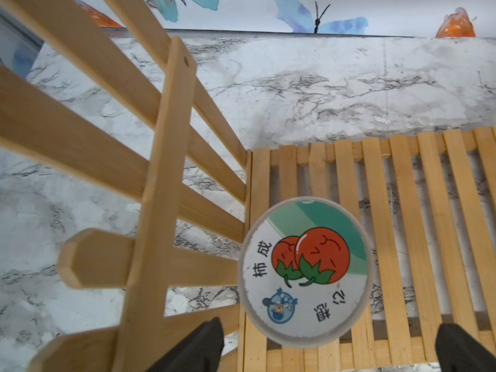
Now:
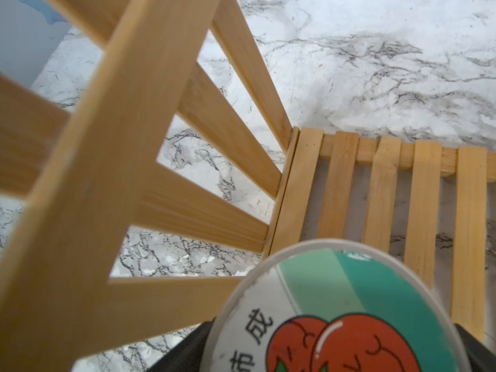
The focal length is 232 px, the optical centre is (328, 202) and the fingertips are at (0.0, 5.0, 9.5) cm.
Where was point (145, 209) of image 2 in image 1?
[182, 208]
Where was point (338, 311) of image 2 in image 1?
[303, 230]
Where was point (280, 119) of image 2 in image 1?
[237, 146]
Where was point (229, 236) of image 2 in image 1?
[221, 227]
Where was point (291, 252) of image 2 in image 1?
[272, 210]
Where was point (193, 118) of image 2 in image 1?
[191, 154]
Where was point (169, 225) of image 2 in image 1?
[193, 218]
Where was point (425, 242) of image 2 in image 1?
[353, 207]
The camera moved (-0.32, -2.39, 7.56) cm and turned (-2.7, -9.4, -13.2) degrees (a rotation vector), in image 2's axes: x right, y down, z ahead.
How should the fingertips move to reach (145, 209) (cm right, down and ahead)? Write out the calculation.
In image 1: (182, 208)
Lens distortion: small
With the camera's turn undone = (182, 208) rotated by (2.7, 9.4, 13.2) degrees = (233, 170)
Shift in x = 233 - 145 = 88 px
Pixels from centre = 233 - 328 = -95 px
Depth = (focal length * move right - pixels from centre * move ahead) / shift = (232 * (-0.32) - (-95) * 7.56) / 88 = (-74.24 - (-718.2)) / 88 = 643.96 / 88 = 7.3 cm
Right of the camera = (x - centre x) * depth / focal length = (145 - 328) * 7.3 / 232 = -5.8 cm
Down from the camera = (y - centre y) * depth / focal length = (209 - 202) * 7.3 / 232 = 0.2 cm
From the fingertips = (right, down, depth) - fingertips = (-5.8, 0.2, 7.3) - (0.0, 5.0, 9.5) = (-5.8, -4.8, -2.2) cm
Between the fingers? no
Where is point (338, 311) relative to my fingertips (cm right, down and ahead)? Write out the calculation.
In image 1: (303, 230)
Lens distortion: small
With the camera's turn undone = (303, 230) rotated by (2.7, 9.4, 13.2) degrees = (336, 217)
Shift in y = 217 - 311 = -94 px
Pixels from centre = 217 - 202 = 15 px
Depth = (focal length * move down - pixels from centre * move ahead) / shift = (232 * (-2.39) - 15 * 7.56) / (-94) = (-554.48 - 113.4) / (-94) = -667.88 / (-94) = 7.1 cm
Right of the camera: about 0.3 cm
Down from the camera: about 3.1 cm
From the fingertips = (right, down, depth) - fingertips = (0.3, 3.1, 7.1) - (0.0, 5.0, 9.5) = (0.3, -1.9, -2.4) cm
Between the fingers? no
